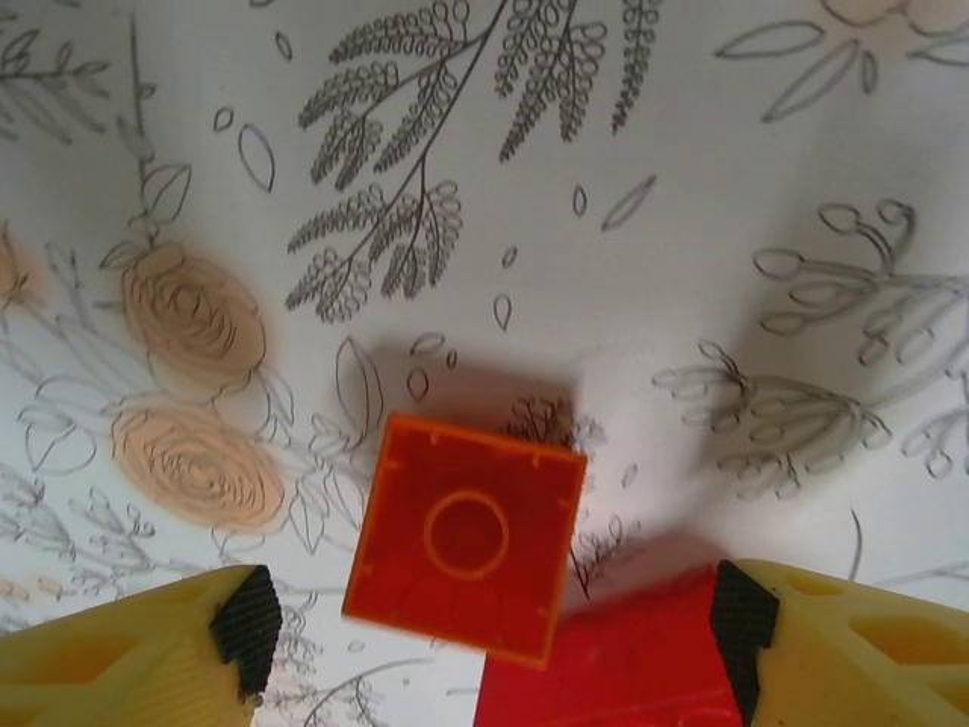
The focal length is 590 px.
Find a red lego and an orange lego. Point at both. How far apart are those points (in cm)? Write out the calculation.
Red lego: at (633, 662), depth ≈ 11.2 cm
Orange lego: at (462, 552), depth ≈ 9.2 cm
Offset across the image ≈ 4.2 cm
Depth offset = 11.2 − 9.2 = 2.0 cm
Distance = √(offset across the image² + depth offset²) = √(4.2² + 2.0²) = 4.7 cm
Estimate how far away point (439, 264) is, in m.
0.086
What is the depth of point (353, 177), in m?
0.080
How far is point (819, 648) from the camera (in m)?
0.066
